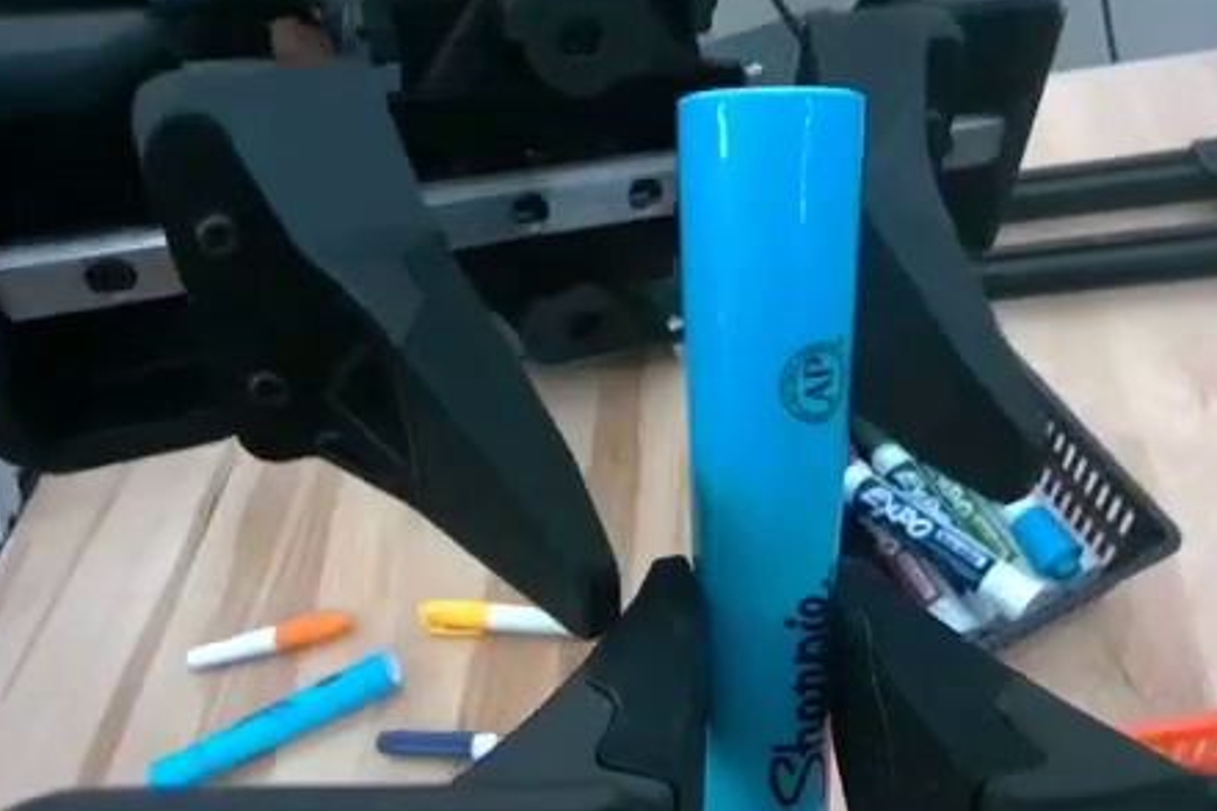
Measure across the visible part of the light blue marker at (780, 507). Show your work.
Physical size ~ 1.6 cm
Edges: (694, 507), (843, 507)
Size in the image = 843 - 694 = 149 px
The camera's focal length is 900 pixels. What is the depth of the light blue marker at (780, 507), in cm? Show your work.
Distance from the camera = focal length * physical size / size in the image = 900 * 1.6 / 149 = 9.7 cm
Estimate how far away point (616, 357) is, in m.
0.497
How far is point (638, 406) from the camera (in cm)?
47.4
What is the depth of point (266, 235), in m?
0.111
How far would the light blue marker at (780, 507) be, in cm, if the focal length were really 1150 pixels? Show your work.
Distance from the camera = focal length * physical size / size in the image = 1150 * 1.6 / 149 = 12.3 cm
